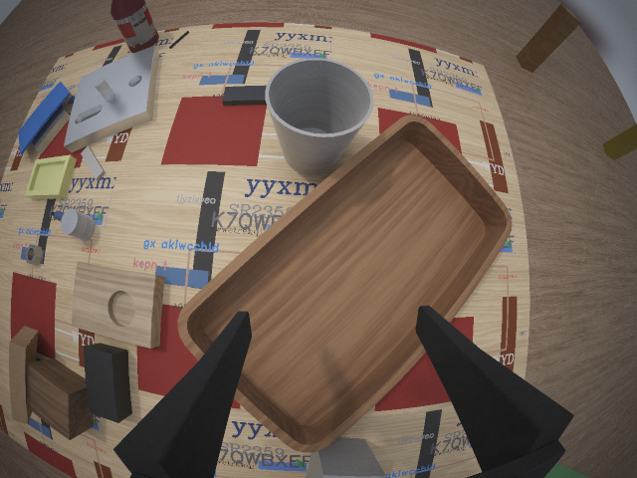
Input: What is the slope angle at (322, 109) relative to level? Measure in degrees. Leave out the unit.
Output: 82
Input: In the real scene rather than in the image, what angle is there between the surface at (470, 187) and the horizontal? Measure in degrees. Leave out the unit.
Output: 90
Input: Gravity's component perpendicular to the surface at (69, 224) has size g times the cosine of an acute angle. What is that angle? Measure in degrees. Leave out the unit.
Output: 1
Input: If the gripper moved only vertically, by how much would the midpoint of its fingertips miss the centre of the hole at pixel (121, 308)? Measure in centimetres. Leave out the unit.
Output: 20
